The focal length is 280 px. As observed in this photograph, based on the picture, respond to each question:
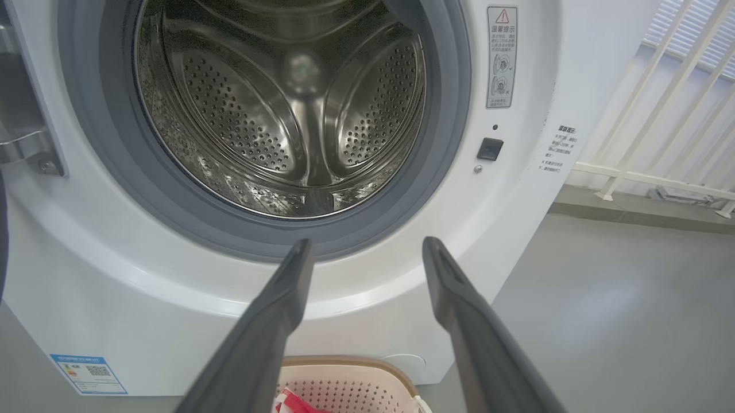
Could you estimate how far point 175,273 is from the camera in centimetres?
29.2

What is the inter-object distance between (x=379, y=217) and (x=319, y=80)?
1.166 ft

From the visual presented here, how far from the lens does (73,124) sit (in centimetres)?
19.9

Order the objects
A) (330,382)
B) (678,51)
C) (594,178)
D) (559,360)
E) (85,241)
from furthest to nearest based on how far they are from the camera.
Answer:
1. (594,178)
2. (678,51)
3. (559,360)
4. (330,382)
5. (85,241)

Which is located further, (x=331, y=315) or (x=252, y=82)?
(x=252, y=82)

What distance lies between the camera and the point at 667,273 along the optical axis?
961 mm

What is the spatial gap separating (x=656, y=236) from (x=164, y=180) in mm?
1779

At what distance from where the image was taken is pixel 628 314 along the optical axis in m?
0.744

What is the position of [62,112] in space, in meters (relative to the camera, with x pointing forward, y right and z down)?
(0.193, -0.223, -0.065)

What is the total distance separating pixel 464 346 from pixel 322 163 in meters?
0.580

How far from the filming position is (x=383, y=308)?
341 millimetres

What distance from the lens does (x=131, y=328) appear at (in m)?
0.306

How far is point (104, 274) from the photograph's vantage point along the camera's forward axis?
10.29 inches

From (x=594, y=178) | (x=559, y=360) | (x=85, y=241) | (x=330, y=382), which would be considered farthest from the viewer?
(x=594, y=178)

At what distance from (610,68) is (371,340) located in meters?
0.382

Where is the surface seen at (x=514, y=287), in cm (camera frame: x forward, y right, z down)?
(76.5, 39.9, 23.6)

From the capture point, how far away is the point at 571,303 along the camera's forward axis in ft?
2.455

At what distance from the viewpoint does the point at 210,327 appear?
31.9 cm

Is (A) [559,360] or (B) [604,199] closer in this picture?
(A) [559,360]

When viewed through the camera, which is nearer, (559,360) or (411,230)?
(411,230)

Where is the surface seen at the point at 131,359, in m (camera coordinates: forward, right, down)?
(0.335, -0.294, 0.197)

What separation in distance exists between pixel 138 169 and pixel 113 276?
0.389 feet

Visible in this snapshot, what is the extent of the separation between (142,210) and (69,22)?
0.494 ft
